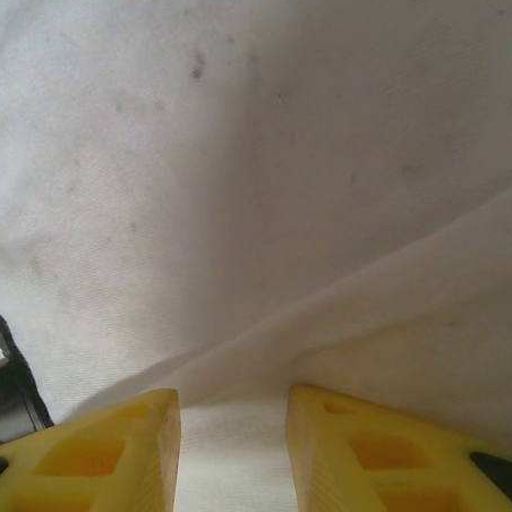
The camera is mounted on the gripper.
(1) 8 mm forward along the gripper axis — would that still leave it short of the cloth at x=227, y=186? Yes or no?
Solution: Yes
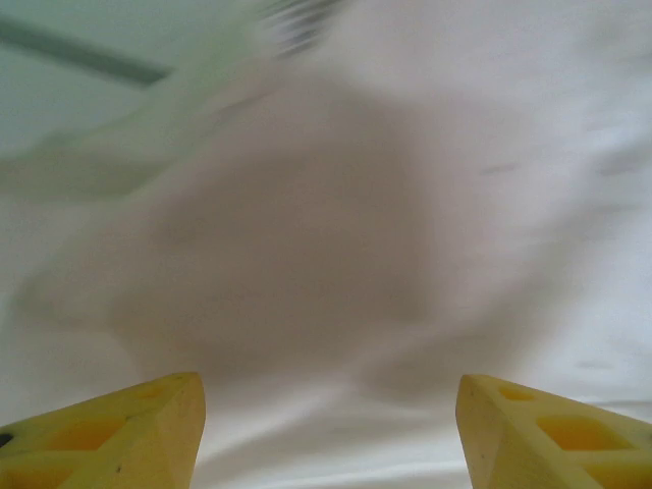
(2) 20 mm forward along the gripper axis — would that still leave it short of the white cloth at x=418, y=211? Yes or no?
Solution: Yes
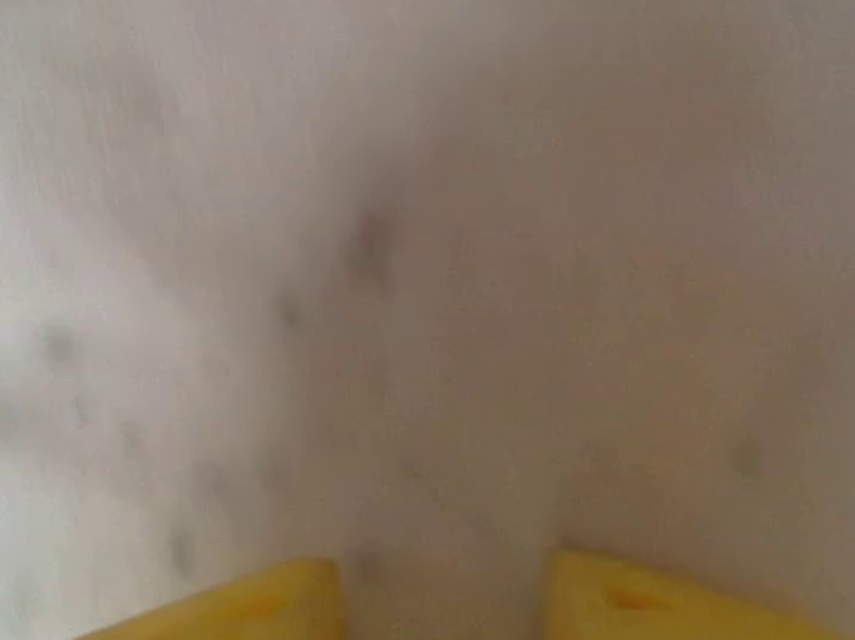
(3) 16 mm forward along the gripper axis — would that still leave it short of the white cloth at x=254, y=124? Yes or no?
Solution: Yes
